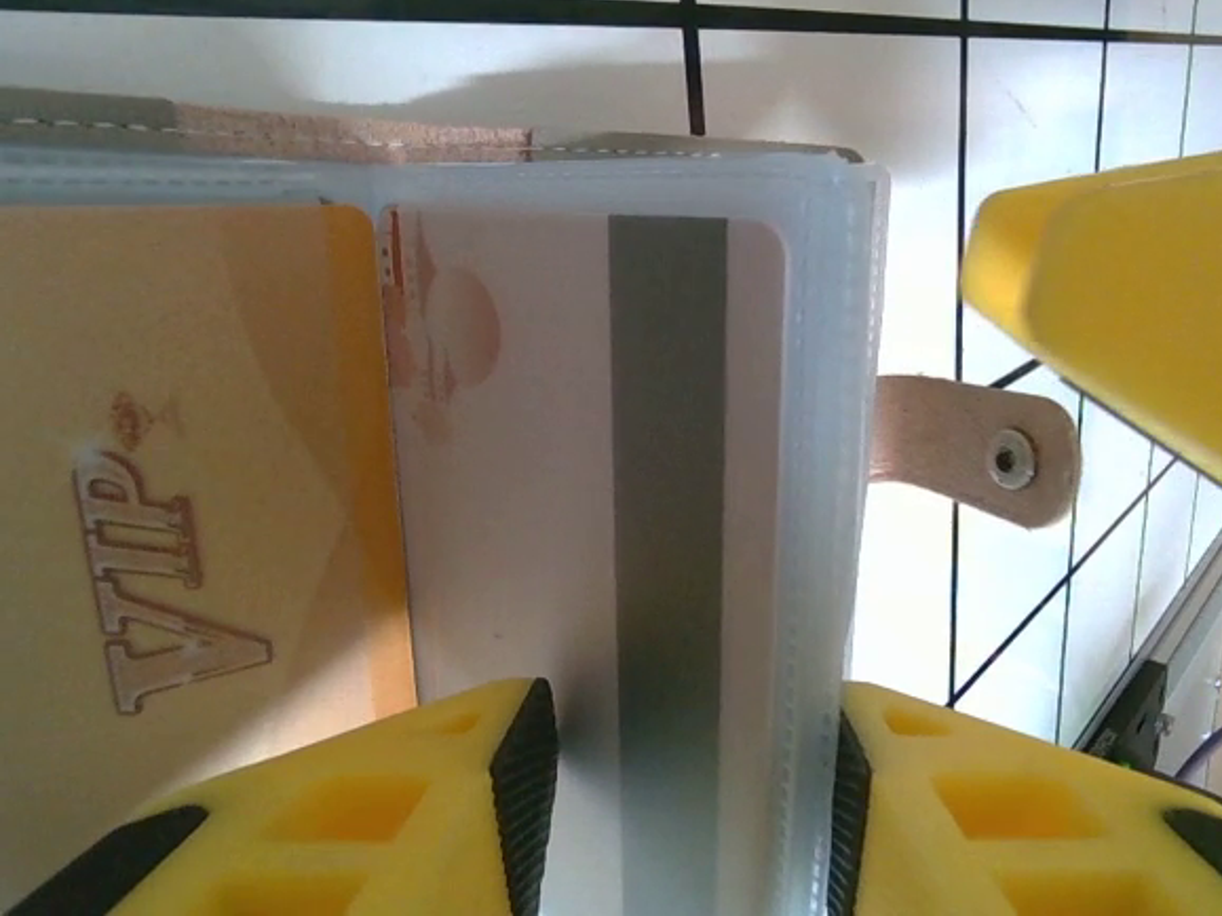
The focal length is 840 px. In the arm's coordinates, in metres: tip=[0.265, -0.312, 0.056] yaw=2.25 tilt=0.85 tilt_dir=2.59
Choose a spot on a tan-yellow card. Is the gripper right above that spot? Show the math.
Tan-yellow card: at (203, 619)
Going straight down, the gripper lands at: (454, 599)
Offset right in the picture ≈ -0.038 m
Offset up in the picture ≈ 0.012 m (as if seen from straight overhead; perspective puts the point's pixel below the landing spot)
Picture right, in the arm's axes = (cos(yaw), sin(yaw)) = (cos(2.25), sin(2.25)) = (-0.628, 0.778)
Picture up, in the arm's axes = (-sin(yaw), cos(yaw)) = (-0.778, -0.628)
Move = offset right × picture right + offset up × picture up = -0.038 × (-0.628, 0.778) + 0.012 × (-0.778, -0.628) = (0.015, -0.037) m
Target = tip + move = (0.265, -0.312) + (0.015, -0.037) = (0.280, -0.349) m
Distance to move = √(0.015² + (-0.037)²) = 0.040 m
Lined up (within 0.02 m)? 0.040 ≥ 0.02, so no
